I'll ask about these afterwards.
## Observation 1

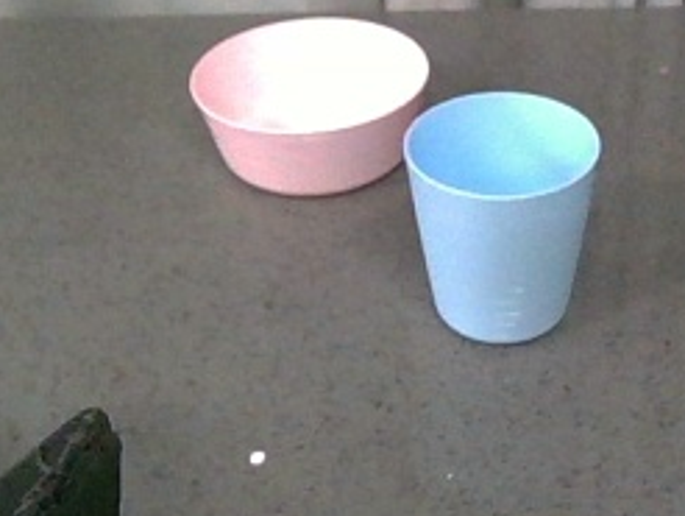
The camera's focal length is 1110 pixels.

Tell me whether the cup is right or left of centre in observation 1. right
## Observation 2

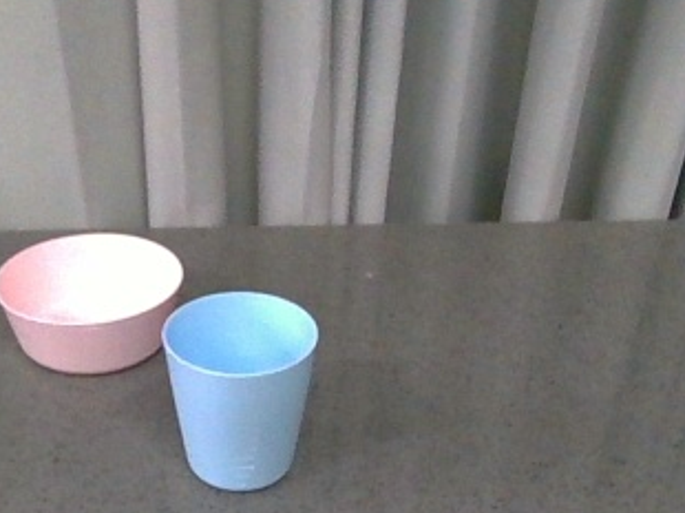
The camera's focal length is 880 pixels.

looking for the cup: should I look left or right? left
